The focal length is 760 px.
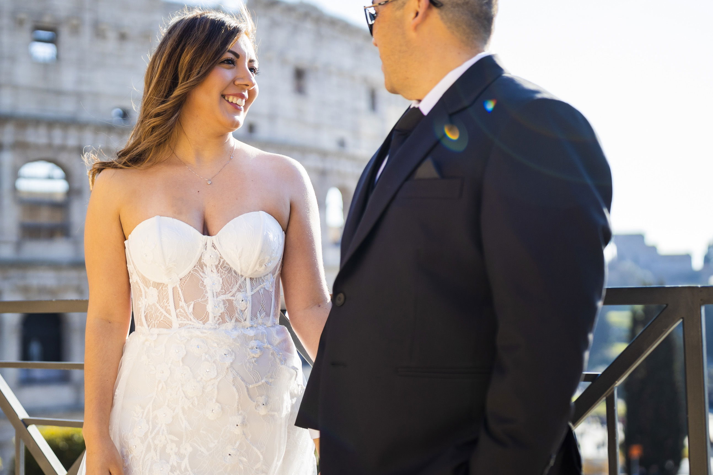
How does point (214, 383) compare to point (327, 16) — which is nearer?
point (214, 383)

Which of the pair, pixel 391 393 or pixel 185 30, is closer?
pixel 391 393

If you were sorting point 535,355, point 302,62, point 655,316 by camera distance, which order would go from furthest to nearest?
point 302,62, point 655,316, point 535,355

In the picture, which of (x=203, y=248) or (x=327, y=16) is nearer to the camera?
(x=203, y=248)

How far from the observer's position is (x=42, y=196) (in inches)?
1081

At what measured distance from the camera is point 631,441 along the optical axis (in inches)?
1296

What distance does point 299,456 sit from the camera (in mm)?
2356

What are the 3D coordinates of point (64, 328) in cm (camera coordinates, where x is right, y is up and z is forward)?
(-964, -301, 2464)

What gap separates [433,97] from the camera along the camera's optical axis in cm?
175

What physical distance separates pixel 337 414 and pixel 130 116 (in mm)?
27597

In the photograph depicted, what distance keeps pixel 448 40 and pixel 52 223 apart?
85.3 feet

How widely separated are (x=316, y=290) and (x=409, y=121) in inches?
35.8

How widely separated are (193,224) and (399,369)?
3.44ft

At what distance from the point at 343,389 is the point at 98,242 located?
3.59 feet

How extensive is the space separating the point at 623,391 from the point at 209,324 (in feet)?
134

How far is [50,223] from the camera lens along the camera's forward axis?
25.5 m

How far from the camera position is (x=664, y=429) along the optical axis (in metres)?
32.1

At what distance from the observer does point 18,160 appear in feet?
80.2

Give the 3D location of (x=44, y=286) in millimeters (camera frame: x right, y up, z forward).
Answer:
(-10080, -1600, 24136)

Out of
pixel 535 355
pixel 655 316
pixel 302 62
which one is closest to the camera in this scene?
pixel 535 355

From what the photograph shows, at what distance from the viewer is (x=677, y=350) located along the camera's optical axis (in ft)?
121

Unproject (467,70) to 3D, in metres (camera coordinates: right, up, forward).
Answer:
(0.25, 0.38, 1.73)

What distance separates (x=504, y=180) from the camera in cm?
149
